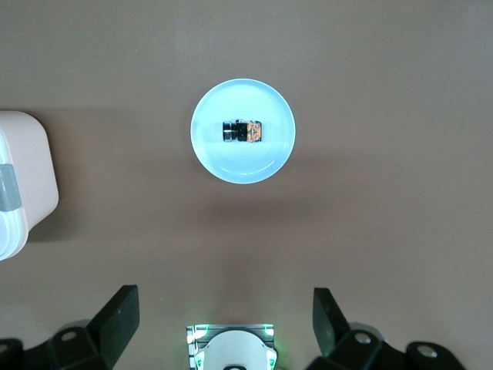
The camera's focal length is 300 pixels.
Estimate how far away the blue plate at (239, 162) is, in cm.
52.6
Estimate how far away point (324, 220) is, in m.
0.595
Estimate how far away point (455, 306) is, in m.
0.663
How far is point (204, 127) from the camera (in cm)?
53.5
